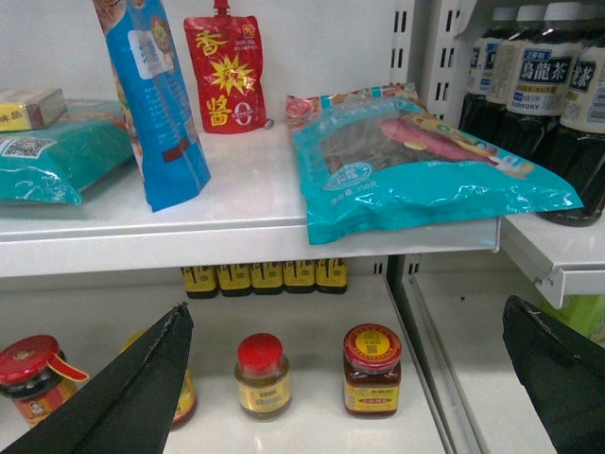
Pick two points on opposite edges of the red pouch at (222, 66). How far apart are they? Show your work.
Physical size ≈ 9.4 cm
Opposite edges: (195, 72), (262, 60)
Apparent size = √((262 - 195)² + (72 - 60)²) = 68 px
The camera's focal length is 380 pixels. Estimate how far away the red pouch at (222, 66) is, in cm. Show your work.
Depth = focal length × physical size / apparent size = 380 × 9.4 / 68 = 52.5 cm
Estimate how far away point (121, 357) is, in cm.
7.8
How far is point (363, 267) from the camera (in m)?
0.770
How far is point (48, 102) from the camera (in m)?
0.375
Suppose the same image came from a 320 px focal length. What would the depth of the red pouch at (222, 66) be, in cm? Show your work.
Depth = focal length × physical size / apparent size = 320 × 9.4 / 68 = 44.2 cm
